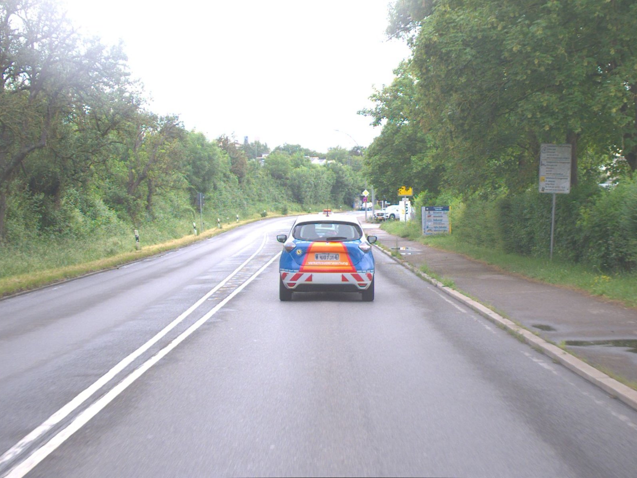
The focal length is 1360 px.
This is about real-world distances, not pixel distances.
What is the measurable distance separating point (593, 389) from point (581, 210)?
22560mm

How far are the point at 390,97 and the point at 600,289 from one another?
168 ft

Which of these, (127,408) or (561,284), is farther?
(561,284)

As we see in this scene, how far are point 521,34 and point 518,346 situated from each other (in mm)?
15880

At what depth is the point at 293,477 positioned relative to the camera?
7.62m

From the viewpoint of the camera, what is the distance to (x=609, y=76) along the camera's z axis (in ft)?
110

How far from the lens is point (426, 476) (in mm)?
7784

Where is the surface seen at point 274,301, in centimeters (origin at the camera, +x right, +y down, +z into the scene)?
(-73, 103, 2272)

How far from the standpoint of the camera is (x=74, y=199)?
187 feet

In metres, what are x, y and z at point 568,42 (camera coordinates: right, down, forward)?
(5.40, -4.21, 29.40)

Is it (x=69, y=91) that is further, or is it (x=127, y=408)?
(x=69, y=91)

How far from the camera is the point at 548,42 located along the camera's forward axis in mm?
29350

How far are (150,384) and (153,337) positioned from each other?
15.3ft

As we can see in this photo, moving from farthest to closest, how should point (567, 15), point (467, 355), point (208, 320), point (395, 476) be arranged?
point (567, 15)
point (208, 320)
point (467, 355)
point (395, 476)

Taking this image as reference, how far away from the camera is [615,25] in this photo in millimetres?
32561

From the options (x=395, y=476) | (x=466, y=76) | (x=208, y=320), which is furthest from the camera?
(x=466, y=76)

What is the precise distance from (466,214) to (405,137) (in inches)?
490

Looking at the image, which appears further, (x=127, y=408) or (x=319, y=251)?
(x=319, y=251)

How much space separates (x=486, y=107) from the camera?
33.0 m

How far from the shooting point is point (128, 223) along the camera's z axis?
6986 centimetres

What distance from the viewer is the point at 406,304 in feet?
74.0

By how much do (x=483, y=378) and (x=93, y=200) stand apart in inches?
2161

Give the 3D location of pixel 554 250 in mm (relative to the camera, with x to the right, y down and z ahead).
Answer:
(5764, 286, 33213)
